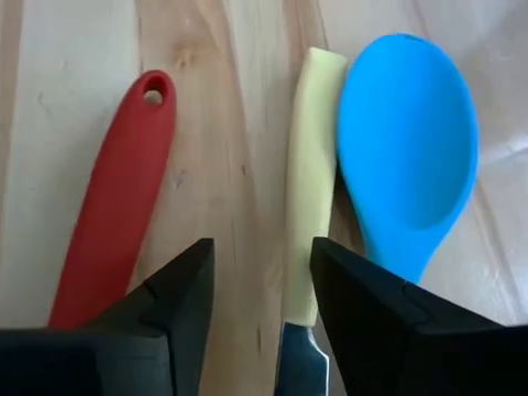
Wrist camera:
Work out the camera-relative left/right, up/down and forward/back move that takes the blue spoon at (x=408, y=127) to the spot where the red handle at (x=132, y=158) is. [millimeters] -> 103 left / 15 down / 19 back
Toward the pale yellow handle at (x=312, y=131): must the red handle at (x=132, y=158) shift left or right in the frame? -> right
Would a 20 mm advance along the gripper axis move the fingertips beyond the level of the pale yellow handle at (x=312, y=131)? Return a boolean. -> False
As seen in this image, should the gripper go up or down to move away from the pale yellow handle at (x=312, y=131)? -> down
